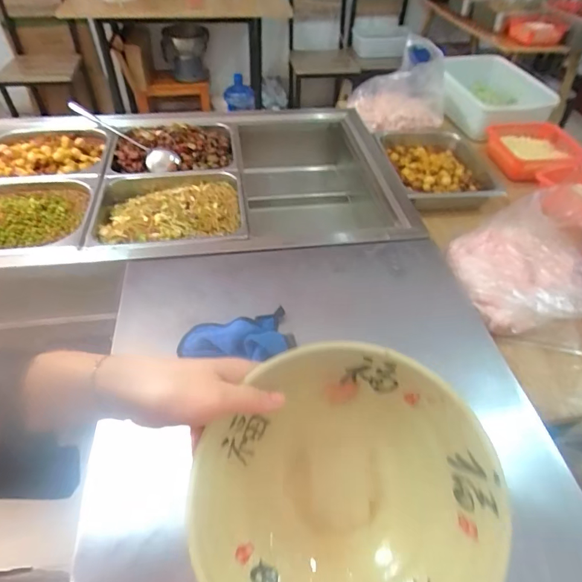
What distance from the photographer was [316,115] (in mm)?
1189

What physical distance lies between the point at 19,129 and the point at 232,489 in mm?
1155

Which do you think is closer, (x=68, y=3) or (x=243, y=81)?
(x=68, y=3)

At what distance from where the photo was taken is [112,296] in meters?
0.736

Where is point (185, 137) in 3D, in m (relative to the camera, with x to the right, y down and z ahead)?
(-0.266, -0.388, 1.030)

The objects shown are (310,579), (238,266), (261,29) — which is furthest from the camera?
(261,29)

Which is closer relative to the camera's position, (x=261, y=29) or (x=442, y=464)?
(x=442, y=464)

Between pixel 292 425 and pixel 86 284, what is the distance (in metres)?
0.563

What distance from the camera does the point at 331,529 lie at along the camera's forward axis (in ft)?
1.137

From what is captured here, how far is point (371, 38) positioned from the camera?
8.005 ft

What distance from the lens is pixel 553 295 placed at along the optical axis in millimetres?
621

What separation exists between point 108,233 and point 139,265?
152mm

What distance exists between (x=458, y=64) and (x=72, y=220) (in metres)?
1.248

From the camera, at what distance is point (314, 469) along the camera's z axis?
361 millimetres

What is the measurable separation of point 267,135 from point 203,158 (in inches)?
10.72

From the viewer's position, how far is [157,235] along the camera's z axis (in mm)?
852

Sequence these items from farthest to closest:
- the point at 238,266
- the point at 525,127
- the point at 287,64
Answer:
the point at 287,64 → the point at 525,127 → the point at 238,266

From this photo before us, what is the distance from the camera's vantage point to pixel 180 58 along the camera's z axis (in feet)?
8.312

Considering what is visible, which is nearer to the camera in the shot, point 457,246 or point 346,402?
point 346,402

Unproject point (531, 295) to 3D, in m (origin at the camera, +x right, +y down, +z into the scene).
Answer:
(0.378, 0.007, 0.641)

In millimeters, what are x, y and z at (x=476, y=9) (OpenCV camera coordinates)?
(879, -1335, 1937)

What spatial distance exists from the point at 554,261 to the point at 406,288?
0.232 metres

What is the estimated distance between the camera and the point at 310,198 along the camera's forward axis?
1.195 m
